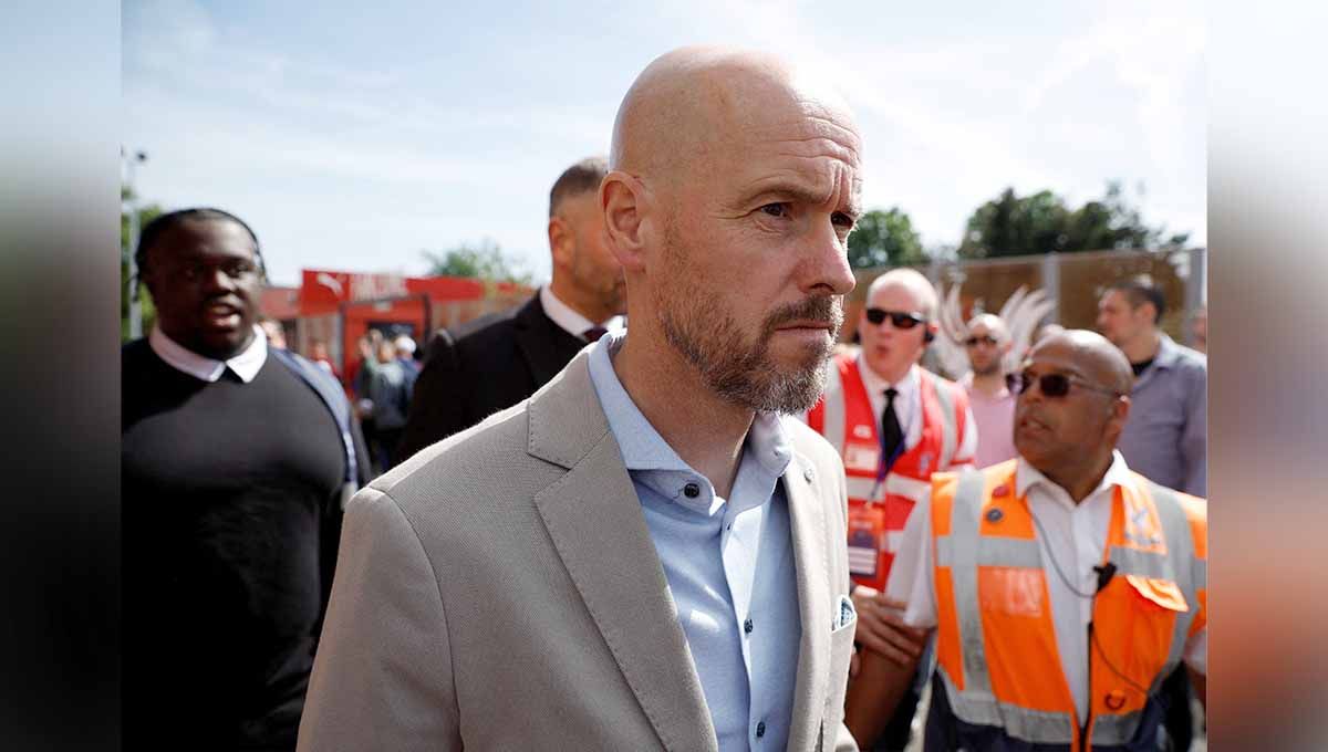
Prompt: Could a parallel gripper set to 0.9 meters close around the white dress shirt at pixel (1058,545)?
Response: yes

Prompt: Along whichever side is longest, how long is the accreditation badge at pixel (864,540), in meters?
Response: Estimated 0.16 meters.

Prompt: How long is the black sunglasses at pixel (1055,385), as best you can tell, in meters?
Response: close to 0.18 meters

Prompt: Looking at this photo, what's the depth of the white dress shirt at pixel (1058,545), in meters?
Response: The white dress shirt at pixel (1058,545) sits about 1.95 meters away.

Prompt: Next: the man in dark suit at pixel (527,330) or the accreditation badge at pixel (864,540), which is closer to the camera?
Response: The man in dark suit is closer to the camera.

